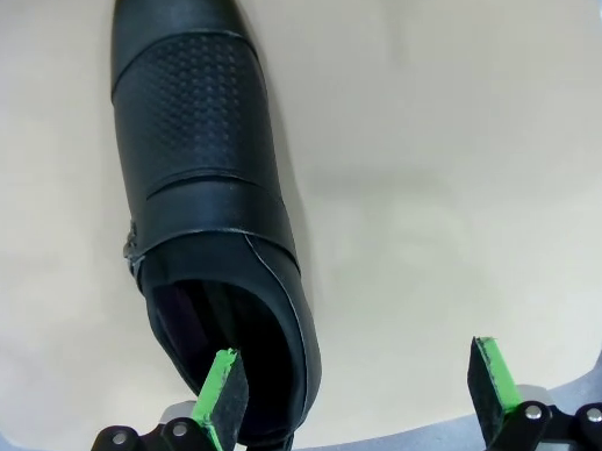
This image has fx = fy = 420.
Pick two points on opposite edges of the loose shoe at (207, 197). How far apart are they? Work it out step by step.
Physical size ≈ 7.1 cm
Edge pixels: (130, 213), (279, 183)
Size in the image = √((279 − 130)² + (213 − 183)²) = 152 px
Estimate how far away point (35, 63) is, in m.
0.217
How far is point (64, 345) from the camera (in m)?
0.279
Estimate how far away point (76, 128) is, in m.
0.232
